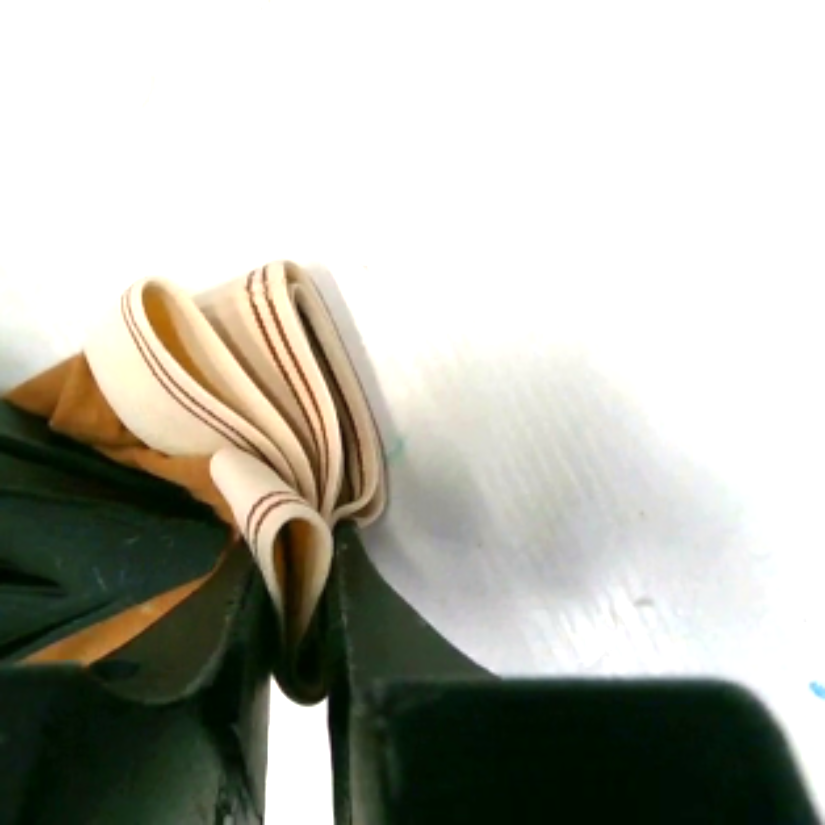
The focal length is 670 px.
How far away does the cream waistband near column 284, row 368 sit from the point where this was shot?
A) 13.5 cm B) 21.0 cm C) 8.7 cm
A)
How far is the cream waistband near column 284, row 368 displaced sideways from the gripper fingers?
Left 0.5 cm
